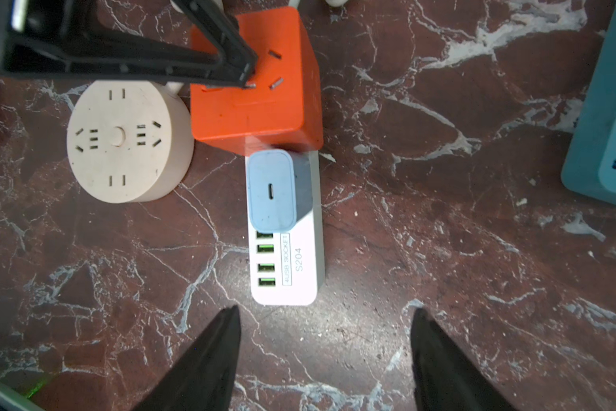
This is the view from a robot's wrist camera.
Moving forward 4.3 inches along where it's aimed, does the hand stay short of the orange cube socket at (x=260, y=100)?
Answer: No
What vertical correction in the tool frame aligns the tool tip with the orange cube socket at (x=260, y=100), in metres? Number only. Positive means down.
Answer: -0.058
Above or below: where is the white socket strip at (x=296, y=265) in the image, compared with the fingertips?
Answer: Above
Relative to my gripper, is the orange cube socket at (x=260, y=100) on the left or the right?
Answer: left
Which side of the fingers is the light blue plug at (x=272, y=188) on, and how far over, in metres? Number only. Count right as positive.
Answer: -0.028
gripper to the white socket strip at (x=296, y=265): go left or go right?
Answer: left
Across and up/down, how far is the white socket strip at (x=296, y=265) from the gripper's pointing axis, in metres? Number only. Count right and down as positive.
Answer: [-0.018, 0.051]
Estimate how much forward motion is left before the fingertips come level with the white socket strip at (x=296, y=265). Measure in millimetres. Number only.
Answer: 77
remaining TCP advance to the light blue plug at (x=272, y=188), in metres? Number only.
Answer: 0.066
